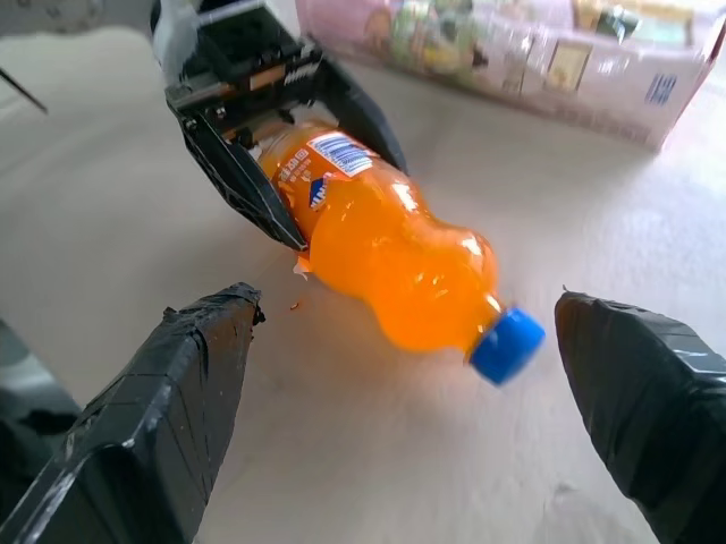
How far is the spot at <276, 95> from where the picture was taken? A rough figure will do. roughly 212 millimetres
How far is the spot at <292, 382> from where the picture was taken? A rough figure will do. roughly 190 millimetres
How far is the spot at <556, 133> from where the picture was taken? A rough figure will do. roughly 266 millimetres
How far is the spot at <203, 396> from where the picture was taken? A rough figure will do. roughly 73 millimetres
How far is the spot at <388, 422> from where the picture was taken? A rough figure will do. roughly 178 millimetres
